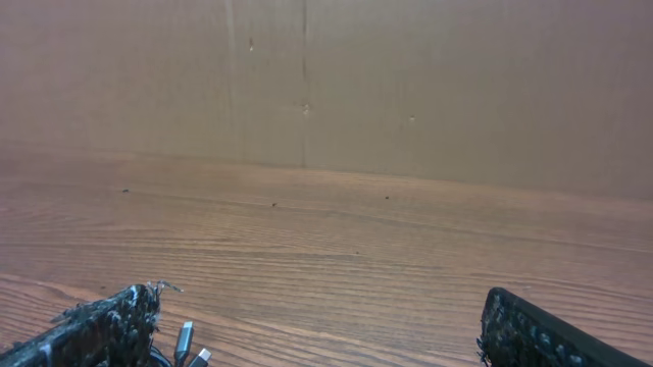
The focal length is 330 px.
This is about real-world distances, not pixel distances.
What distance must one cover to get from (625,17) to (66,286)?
810 millimetres

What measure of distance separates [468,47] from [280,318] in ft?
1.607

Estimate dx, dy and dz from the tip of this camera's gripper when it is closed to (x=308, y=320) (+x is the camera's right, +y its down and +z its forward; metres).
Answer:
(-0.014, 0.099, 0.224)

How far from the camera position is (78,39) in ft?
2.143

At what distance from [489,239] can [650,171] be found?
1.132 ft

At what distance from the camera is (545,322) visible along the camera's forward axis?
0.232 ft

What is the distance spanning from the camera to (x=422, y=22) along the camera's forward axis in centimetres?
52.8

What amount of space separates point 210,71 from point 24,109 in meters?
0.479

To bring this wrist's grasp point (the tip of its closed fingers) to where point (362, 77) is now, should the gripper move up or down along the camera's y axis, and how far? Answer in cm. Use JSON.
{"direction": "up", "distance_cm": 21.6}

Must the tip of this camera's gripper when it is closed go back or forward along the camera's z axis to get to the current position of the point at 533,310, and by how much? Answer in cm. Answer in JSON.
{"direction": "back", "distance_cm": 1.8}

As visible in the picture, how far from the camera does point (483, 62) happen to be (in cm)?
53.1

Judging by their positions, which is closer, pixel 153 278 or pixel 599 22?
pixel 153 278

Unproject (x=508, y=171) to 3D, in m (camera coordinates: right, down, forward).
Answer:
(0.329, -0.018, 0.587)

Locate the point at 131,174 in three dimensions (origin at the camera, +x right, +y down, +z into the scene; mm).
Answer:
(-365, -13, 623)

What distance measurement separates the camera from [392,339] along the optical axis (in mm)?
299

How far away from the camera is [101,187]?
57.7 centimetres

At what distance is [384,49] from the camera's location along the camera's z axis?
1.811 ft

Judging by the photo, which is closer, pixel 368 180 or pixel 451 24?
pixel 451 24

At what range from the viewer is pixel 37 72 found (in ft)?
2.300

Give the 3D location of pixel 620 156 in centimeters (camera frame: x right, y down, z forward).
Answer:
(49.2, -4.2, 54.2)

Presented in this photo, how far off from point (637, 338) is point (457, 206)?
10.04 inches

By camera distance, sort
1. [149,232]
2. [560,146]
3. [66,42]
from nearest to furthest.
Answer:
1. [149,232]
2. [560,146]
3. [66,42]

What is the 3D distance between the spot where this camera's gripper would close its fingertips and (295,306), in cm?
25.8

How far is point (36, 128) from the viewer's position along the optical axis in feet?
2.485

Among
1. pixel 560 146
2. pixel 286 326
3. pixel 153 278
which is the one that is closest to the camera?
pixel 286 326

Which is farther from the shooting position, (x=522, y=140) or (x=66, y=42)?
(x=66, y=42)

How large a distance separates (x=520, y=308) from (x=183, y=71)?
686 mm
